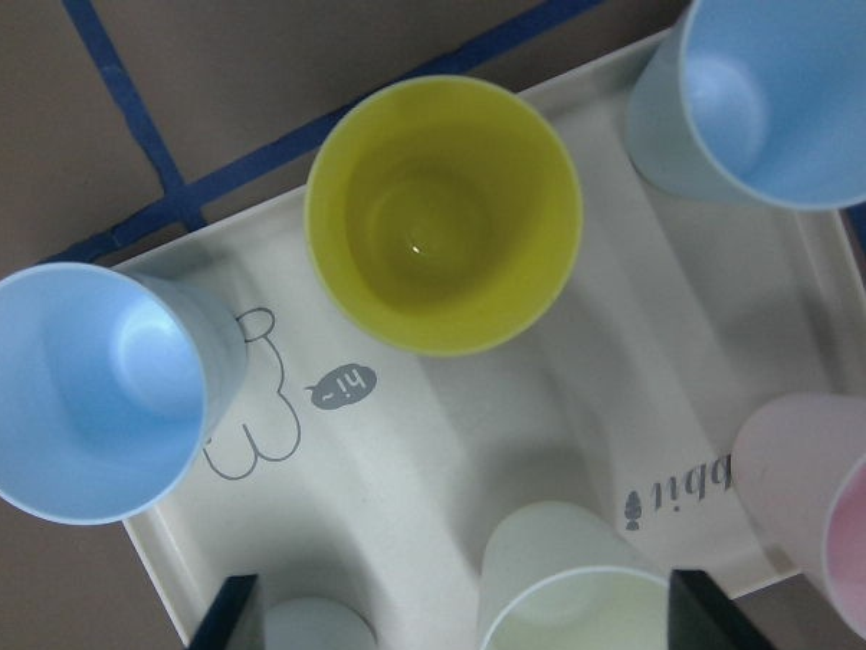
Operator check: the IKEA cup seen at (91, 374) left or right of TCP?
left

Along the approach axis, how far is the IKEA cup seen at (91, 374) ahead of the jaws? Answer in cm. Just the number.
7.9

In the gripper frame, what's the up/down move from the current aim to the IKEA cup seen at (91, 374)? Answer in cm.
4.0 up

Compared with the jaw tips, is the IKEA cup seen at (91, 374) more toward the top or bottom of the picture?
top

